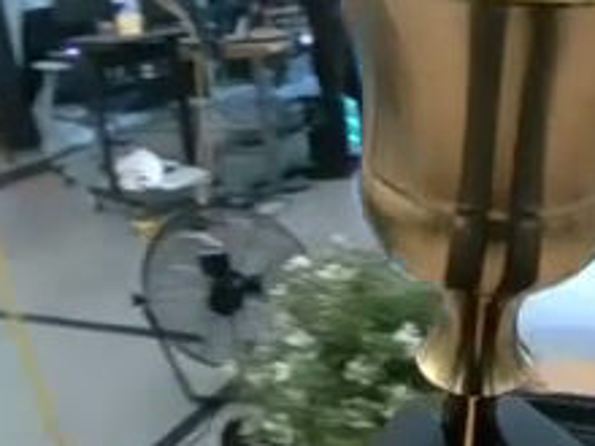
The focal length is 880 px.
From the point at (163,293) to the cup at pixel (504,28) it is 283 centimetres.
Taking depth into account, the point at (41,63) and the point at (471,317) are 593 centimetres apart.
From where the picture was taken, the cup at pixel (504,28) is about 7 centimetres away.
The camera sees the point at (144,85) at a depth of 558 centimetres.
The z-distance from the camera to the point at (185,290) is 283 centimetres.
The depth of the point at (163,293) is 285 centimetres.
